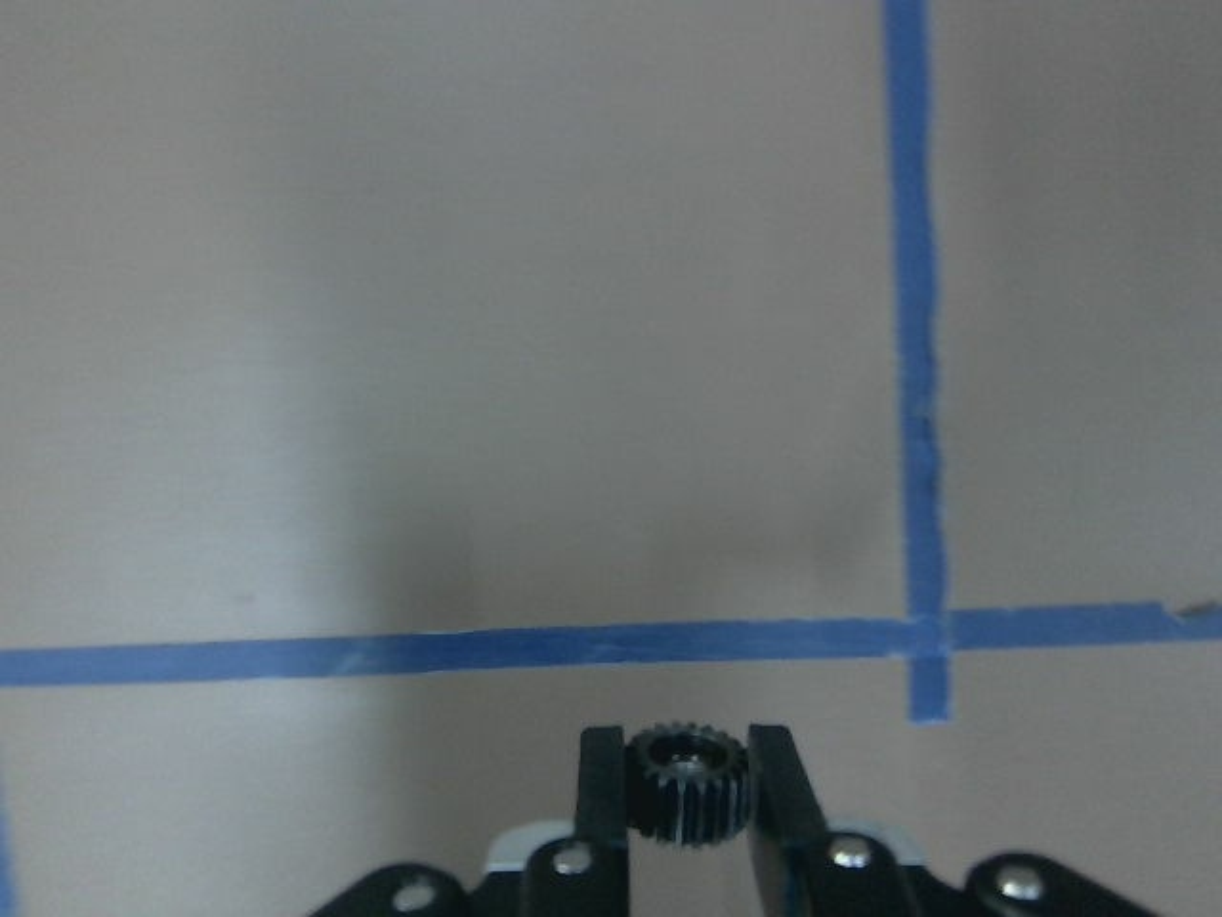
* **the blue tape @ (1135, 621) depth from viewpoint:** 20.8cm
